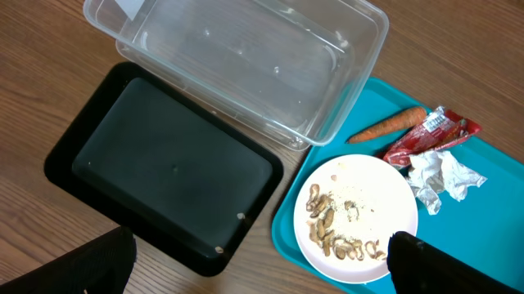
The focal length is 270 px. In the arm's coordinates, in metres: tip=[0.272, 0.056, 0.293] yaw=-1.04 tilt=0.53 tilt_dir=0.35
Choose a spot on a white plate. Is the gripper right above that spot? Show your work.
White plate: pixel (372, 179)
Spot straight below the gripper: (239, 183)
Gap right in the picture ≈ 0.198 m
Gap up in the picture ≈ 0.008 m
Picture right, in the arm's axes = (cos(yaw), sin(yaw)) = (cos(-1.04), sin(-1.04)) = (0.506, -0.862)
Picture up, in the arm's axes = (-sin(yaw), cos(yaw)) = (0.862, 0.506)
Move = gap right × picture right + gap up × picture up = 0.198 × (0.506, -0.862) + 0.008 × (0.862, 0.506) = (0.107, -0.167) m
Target = tip + move = (0.272, 0.056) + (0.107, -0.167) = (0.379, -0.111) m
Distance to move = √(0.107² + (-0.167)²) = 0.198 m
Lined up (within 0.02 m)? 0.198 ≥ 0.02, so no
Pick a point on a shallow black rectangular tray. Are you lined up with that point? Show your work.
Shallow black rectangular tray: pixel (148, 158)
Spot straight below the gripper: (239, 183)
Gap right in the picture ≈ -0.130 m
Gap up in the picture ≈ 0.035 m
Picture right, in the arm's axes = (cos(yaw), sin(yaw)) = (cos(-1.04), sin(-1.04)) = (0.506, -0.862)
Picture up, in the arm's axes = (-sin(yaw), cos(yaw)) = (0.862, 0.506)
Move = gap right × picture right + gap up × picture up = -0.130 × (0.506, -0.862) + 0.035 × (0.862, 0.506) = (-0.036, 0.130) m
Target = tip + move = (0.272, 0.056) + (-0.036, 0.130) = (0.236, 0.186) m
Distance to move = √((-0.036)² + 0.130²) = 0.135 m
Lined up (within 0.02 m)? 0.135 ≥ 0.02, so no
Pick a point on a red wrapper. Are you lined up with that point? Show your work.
Red wrapper: pixel (446, 130)
Spot straight below the gripper: (239, 183)
Gap right in the picture ≈ 0.308 m
Gap up in the picture ≈ 0.082 m
Picture right, in the arm's axes = (cos(yaw), sin(yaw)) = (cos(-1.04), sin(-1.04)) = (0.506, -0.862)
Picture up, in the arm's axes = (-sin(yaw), cos(yaw)) = (0.862, 0.506)
Move = gap right × picture right + gap up × picture up = 0.308 × (0.506, -0.862) + 0.082 × (0.862, 0.506) = (0.227, -0.224) m
Target = tip + move = (0.272, 0.056) + (0.227, -0.224) = (0.499, -0.168) m
Distance to move = √(0.227² + (-0.224)²) = 0.319 m
Lined up (within 0.02 m)? 0.319 ≥ 0.02, so no
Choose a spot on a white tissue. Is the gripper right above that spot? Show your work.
White tissue: pixel (439, 175)
Spot straight below the gripper: (239, 183)
Gap right in the picture ≈ 0.285 m
Gap up in the picture ≈ 0.016 m
Picture right, in the arm's axes = (cos(yaw), sin(yaw)) = (cos(-1.04), sin(-1.04)) = (0.506, -0.862)
Picture up, in the arm's axes = (-sin(yaw), cos(yaw)) = (0.862, 0.506)
Move = gap right × picture right + gap up × picture up = 0.285 × (0.506, -0.862) + 0.016 × (0.862, 0.506) = (0.158, -0.238) m
Target = tip + move = (0.272, 0.056) + (0.158, -0.238) = (0.430, -0.182) m
Distance to move = √(0.158² + (-0.238)²) = 0.286 m
Lined up (within 0.02 m)? 0.286 ≥ 0.02, so no
